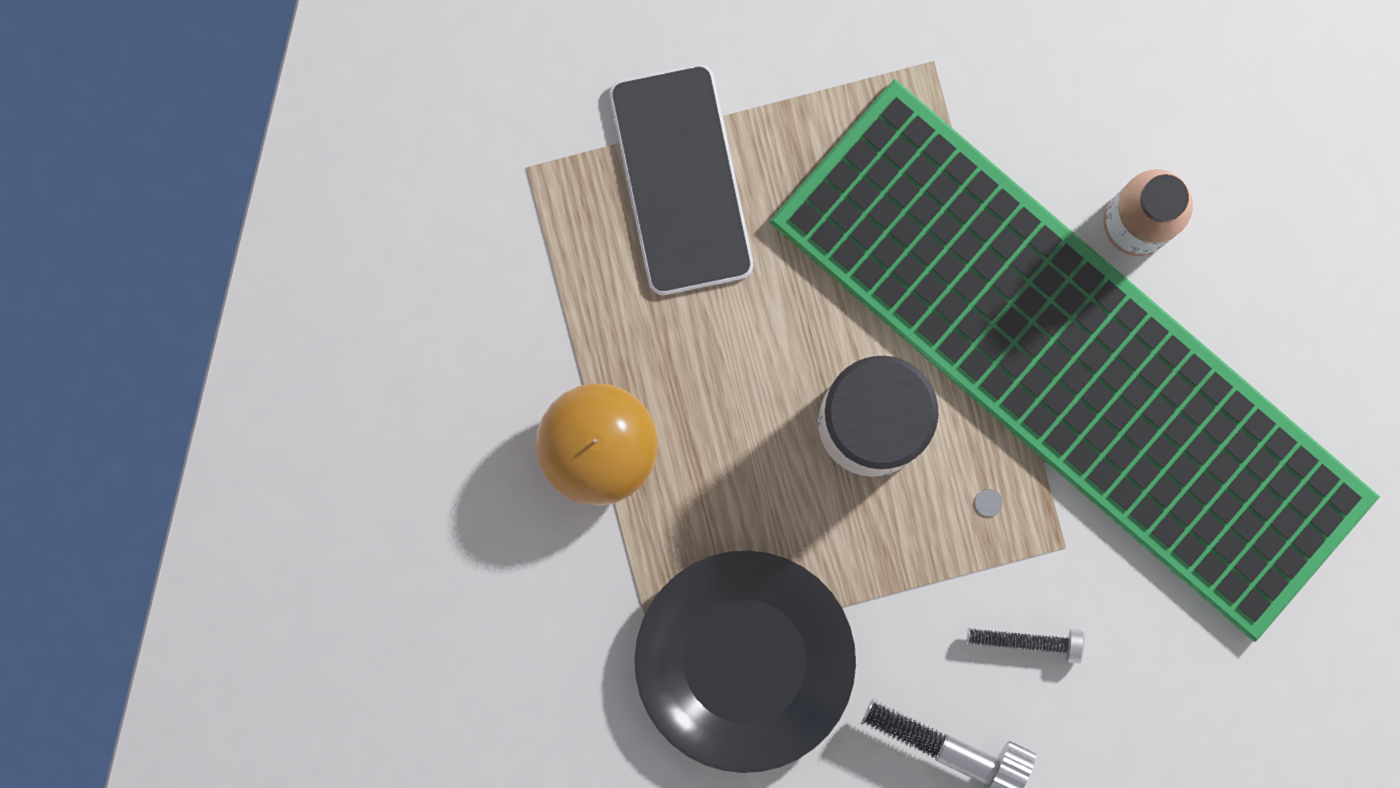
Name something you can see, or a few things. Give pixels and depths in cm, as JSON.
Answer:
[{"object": "coin", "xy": [988, 502], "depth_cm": 226.3}, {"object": "phone", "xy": [681, 179], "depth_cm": 227.1}]

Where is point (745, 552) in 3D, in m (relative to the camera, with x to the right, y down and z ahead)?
(0.031, 0.106, 2.240)

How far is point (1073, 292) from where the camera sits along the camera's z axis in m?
2.26

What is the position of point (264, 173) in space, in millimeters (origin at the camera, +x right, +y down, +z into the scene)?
(-297, -151, 2279)

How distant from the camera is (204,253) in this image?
3.11 meters

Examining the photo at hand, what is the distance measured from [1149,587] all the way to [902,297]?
258mm

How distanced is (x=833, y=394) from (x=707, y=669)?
0.730 ft

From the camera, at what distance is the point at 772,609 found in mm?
2255

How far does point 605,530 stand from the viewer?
7.426 feet

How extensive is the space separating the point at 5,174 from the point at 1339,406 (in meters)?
1.39

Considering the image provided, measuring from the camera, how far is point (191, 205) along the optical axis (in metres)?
3.11

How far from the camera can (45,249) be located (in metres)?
3.11

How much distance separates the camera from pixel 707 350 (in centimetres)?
227.1

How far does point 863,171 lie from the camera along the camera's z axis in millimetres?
2266

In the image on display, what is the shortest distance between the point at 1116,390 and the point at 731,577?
28.9 centimetres
